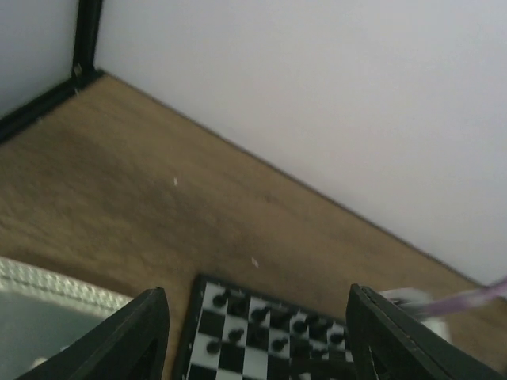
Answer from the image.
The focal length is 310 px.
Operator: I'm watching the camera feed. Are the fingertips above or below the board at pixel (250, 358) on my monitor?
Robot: above
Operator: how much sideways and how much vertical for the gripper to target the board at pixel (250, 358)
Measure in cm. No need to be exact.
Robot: 1 cm left and 27 cm down
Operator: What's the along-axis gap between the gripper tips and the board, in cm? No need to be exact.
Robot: roughly 18 cm
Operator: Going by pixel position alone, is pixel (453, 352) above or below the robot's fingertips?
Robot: below
